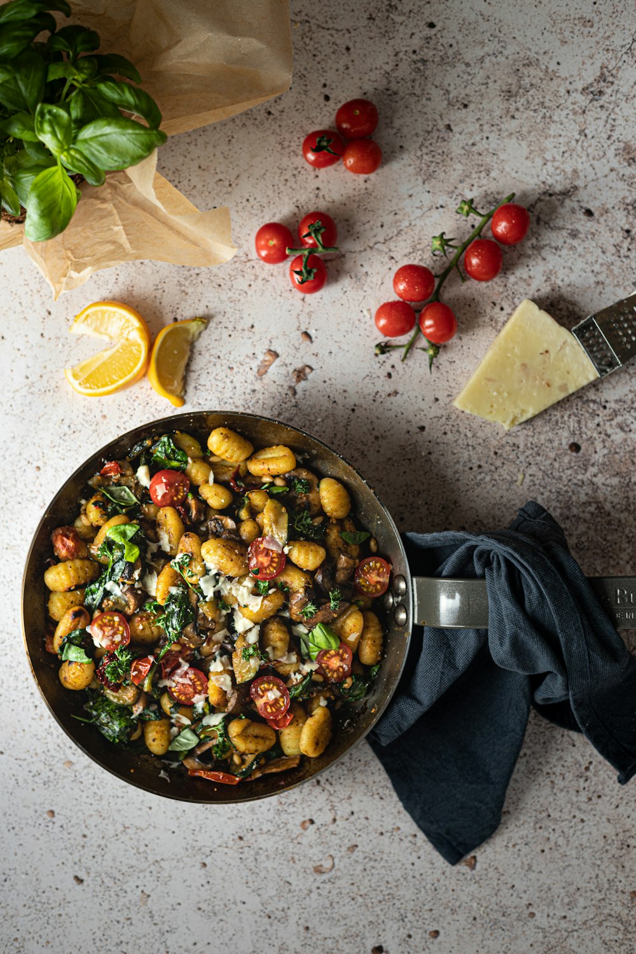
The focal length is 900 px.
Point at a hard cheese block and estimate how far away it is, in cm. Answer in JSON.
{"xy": [525, 369], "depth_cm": 64.8}
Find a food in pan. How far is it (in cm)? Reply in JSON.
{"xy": [215, 605], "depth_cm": 60.2}
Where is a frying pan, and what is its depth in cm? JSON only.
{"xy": [148, 763], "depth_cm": 62.3}
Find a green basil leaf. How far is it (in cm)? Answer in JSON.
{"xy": [117, 142], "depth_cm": 49.1}
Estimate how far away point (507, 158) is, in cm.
66.4
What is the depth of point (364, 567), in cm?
61.2
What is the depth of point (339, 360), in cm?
66.6
